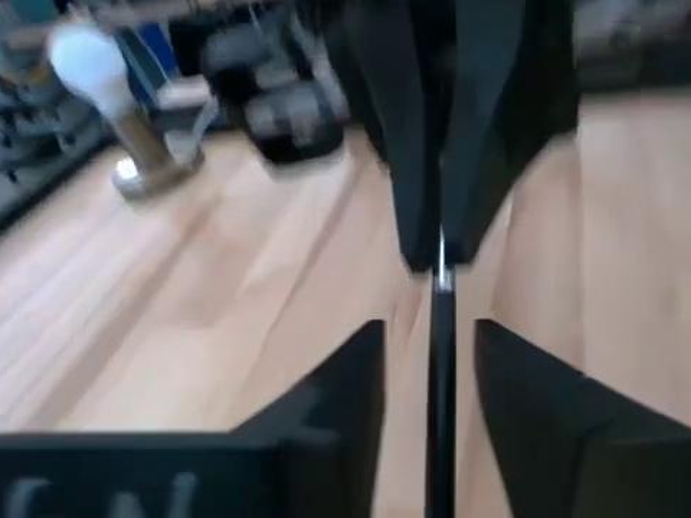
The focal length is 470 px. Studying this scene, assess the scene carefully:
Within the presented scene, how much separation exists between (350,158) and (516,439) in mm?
378

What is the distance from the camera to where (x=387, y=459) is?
8.49 inches

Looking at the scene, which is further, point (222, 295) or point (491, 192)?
point (222, 295)

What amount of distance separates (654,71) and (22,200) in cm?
65.3

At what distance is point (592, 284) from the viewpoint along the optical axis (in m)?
0.251

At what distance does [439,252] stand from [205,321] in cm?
25.0

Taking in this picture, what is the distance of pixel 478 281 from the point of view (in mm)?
278

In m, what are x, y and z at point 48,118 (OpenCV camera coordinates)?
(-1.588, -0.754, 2.663)

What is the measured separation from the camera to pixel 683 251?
0.247 metres

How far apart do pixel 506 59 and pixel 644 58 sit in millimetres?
366

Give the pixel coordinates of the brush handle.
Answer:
[438, 369]

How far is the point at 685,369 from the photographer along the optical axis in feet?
0.657

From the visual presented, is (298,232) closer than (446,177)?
No

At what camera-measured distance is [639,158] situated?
0.315m

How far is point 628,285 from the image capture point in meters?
0.242

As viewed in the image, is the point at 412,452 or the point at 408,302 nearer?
the point at 412,452

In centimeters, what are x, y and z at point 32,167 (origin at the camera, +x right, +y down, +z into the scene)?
(-191.3, -56.1, 305.1)

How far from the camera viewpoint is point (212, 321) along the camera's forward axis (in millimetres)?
326
